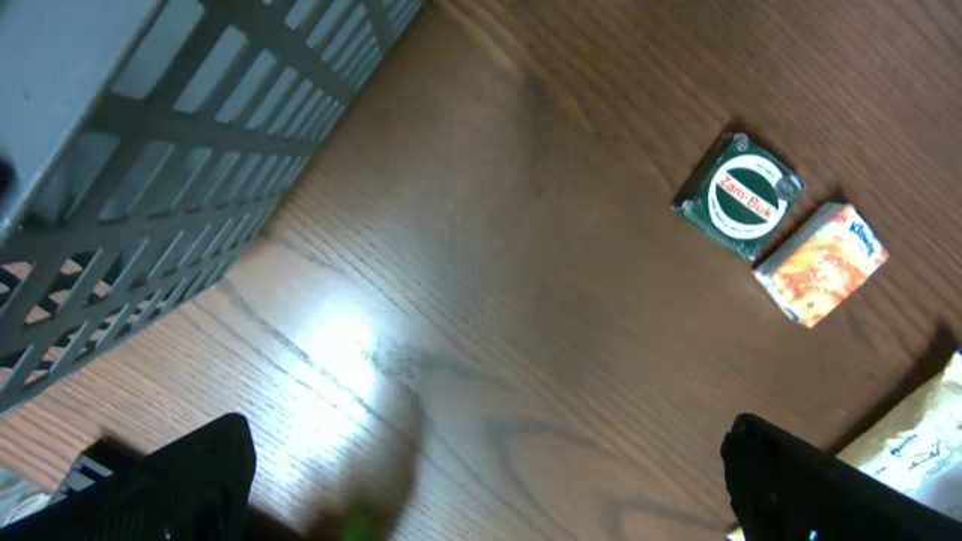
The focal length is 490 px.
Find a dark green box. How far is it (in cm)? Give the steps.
Pixel: (737, 197)
Endpoints: (709, 237), (770, 153)
Size in the image = √((770 - 709)² + (237 - 153)²) = 104 px
Physical size ≈ 6.8 cm
Distance = focal length × physical size / size in the image = 490 × 6.8 / 104 = 32.0 cm
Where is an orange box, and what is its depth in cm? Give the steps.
Pixel: (822, 263)
Endpoints: (779, 303), (865, 223)
Size in the image = √((865 - 779)² + (303 - 223)²) = 117 px
Physical size ≈ 7.5 cm
Distance = focal length × physical size / size in the image = 490 × 7.5 / 117 = 31.4 cm
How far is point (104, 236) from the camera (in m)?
0.135
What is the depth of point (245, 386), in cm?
35.6
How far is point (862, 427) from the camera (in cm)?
38.2
